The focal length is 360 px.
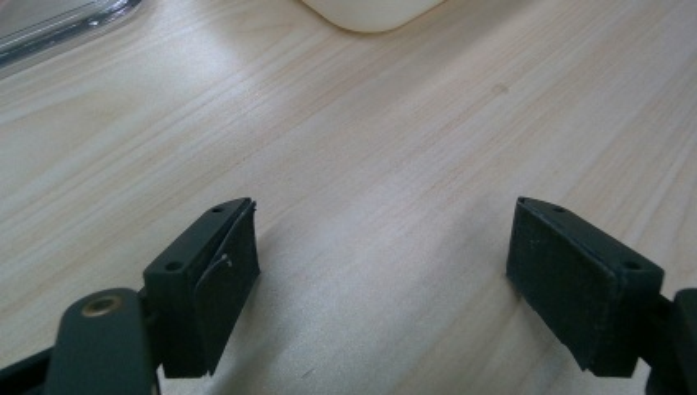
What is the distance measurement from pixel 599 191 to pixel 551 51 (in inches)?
2.73

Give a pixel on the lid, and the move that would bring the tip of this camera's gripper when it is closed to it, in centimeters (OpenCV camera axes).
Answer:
(58,28), offset (-13.6, -8.1, 4.1)

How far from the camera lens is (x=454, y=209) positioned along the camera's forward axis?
11.6 cm

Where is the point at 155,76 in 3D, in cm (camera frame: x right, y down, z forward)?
(-7.8, -4.9, 14.2)

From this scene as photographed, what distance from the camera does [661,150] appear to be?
0.421ft

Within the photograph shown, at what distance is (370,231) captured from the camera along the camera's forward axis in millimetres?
112

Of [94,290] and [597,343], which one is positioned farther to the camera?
[94,290]

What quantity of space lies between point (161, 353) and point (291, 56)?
12.3cm

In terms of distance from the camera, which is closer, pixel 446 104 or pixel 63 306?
pixel 63 306

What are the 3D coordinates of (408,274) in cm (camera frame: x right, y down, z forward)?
(1.8, 2.2, 10.6)

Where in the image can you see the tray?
[369, 13]

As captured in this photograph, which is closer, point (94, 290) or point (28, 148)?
point (94, 290)

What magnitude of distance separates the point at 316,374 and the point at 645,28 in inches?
7.89

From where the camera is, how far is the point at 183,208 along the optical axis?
0.377 feet

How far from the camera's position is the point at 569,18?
0.164 metres

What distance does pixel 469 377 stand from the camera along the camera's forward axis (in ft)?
0.304

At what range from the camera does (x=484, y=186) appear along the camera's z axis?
4.73 inches

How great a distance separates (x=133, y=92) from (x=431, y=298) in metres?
0.133

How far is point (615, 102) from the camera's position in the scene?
0.456 ft
